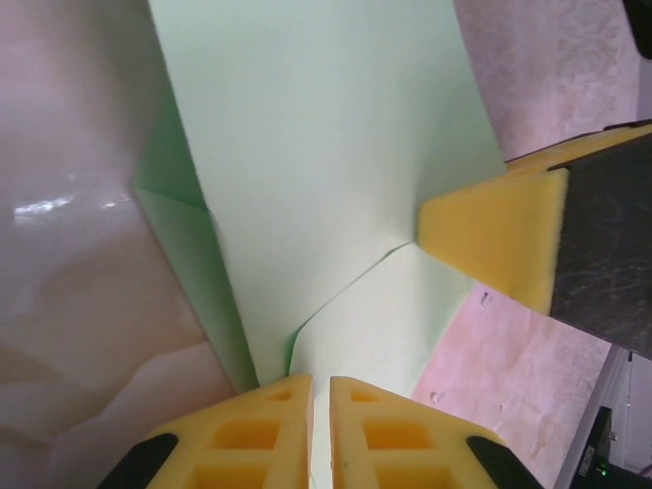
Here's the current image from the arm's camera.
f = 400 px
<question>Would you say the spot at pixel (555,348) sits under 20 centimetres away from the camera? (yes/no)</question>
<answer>no</answer>
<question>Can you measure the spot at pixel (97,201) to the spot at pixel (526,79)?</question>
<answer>about 205 millimetres</answer>
